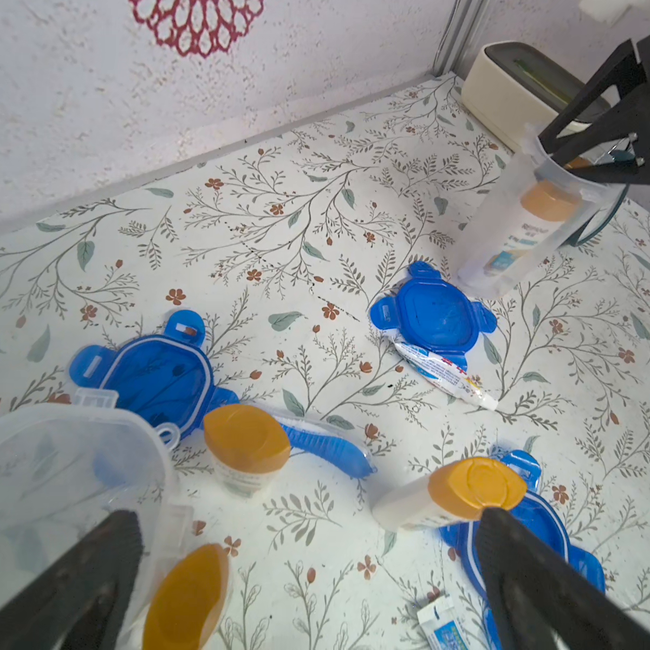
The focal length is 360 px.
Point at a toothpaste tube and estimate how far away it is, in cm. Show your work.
Position in the image: (440, 371)
Opposite edges: (390, 340), (496, 408)
Size in the image = √((496 - 390)² + (408 - 340)²) = 126 px
Real size ≈ 10.8 cm
Distance = focal length · real size / size in the image = 360 · 10.8 / 126 = 30.9 cm
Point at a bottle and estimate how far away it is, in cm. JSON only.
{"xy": [447, 497], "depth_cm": 17.0}
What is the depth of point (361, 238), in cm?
39.0
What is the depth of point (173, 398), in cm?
27.5
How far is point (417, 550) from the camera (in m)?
0.254
